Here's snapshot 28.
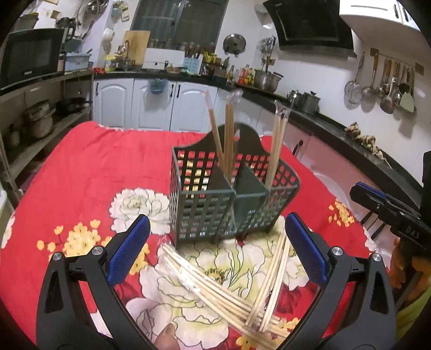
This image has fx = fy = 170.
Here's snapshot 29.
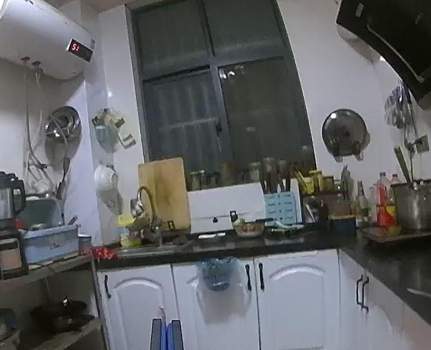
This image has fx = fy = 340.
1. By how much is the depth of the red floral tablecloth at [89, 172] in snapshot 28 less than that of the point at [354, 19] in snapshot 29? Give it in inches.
40.2in
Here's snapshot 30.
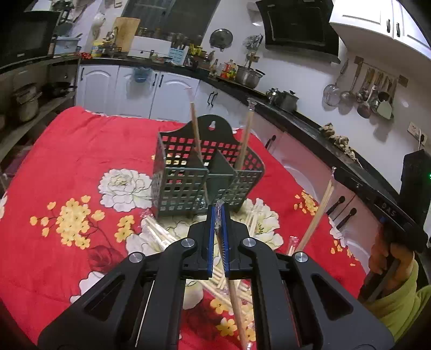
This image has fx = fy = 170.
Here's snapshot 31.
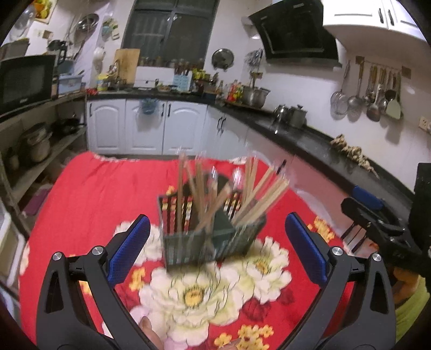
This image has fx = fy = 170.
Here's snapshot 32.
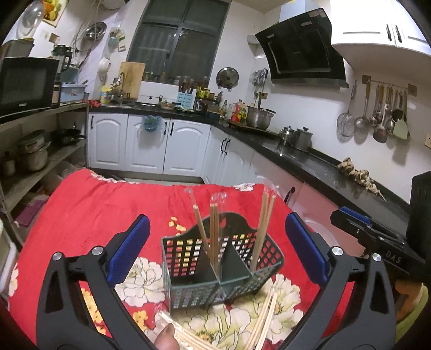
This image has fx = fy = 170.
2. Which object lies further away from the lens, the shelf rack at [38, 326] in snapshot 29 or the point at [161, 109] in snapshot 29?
the point at [161, 109] in snapshot 29
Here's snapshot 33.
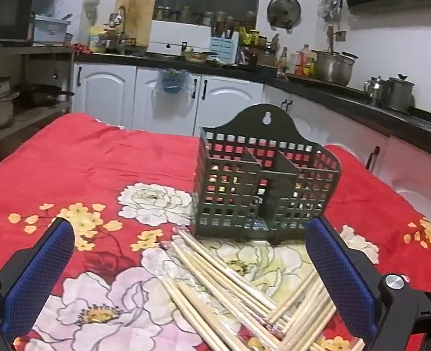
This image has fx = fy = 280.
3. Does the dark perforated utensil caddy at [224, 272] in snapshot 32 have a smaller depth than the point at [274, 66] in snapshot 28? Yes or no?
yes
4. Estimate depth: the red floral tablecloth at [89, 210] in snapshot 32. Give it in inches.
approx. 12.8in
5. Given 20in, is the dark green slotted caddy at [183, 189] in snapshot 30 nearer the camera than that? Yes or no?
yes
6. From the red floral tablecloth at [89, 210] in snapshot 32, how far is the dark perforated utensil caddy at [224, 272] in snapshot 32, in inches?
approx. 14.0in
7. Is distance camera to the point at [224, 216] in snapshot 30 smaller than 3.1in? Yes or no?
no
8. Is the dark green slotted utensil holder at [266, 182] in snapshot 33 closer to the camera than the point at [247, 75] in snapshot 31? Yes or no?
yes
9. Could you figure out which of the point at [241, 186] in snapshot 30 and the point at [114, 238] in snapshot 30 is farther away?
the point at [241, 186] in snapshot 30
